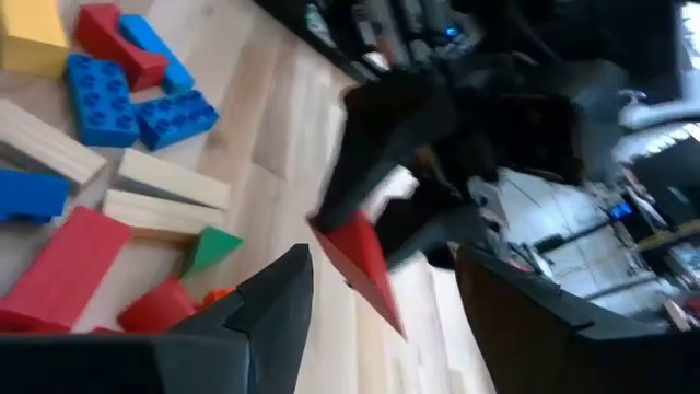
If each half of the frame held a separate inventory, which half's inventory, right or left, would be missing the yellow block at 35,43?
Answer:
right
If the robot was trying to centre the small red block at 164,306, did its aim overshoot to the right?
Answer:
yes
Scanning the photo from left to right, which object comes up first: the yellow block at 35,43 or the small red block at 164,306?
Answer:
the yellow block
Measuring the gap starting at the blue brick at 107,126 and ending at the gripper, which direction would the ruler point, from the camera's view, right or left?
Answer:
right
